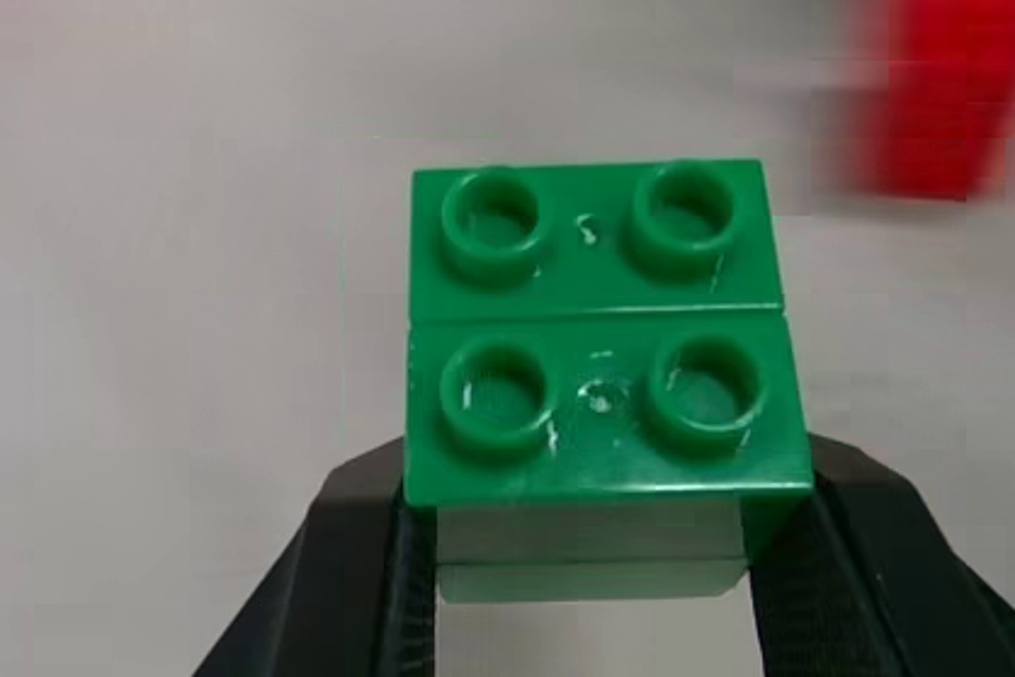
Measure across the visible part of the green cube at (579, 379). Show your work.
True span: about 3.2 cm
Edge pixels: (409, 383), (795, 374)
Span in the image = sqrt((795 - 409)^2 + (383 - 374)^2) = 386 px
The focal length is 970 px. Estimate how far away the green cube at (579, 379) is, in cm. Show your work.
Distance from the camera = focal length * true span / span in the image = 970 * 3.2 / 386 = 8.0 cm
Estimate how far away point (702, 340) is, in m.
0.080
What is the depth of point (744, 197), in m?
0.084
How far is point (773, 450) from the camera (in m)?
0.078
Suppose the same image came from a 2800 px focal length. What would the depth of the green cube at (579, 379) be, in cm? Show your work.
Distance from the camera = focal length * true span / span in the image = 2800 * 3.2 / 386 = 23.2 cm
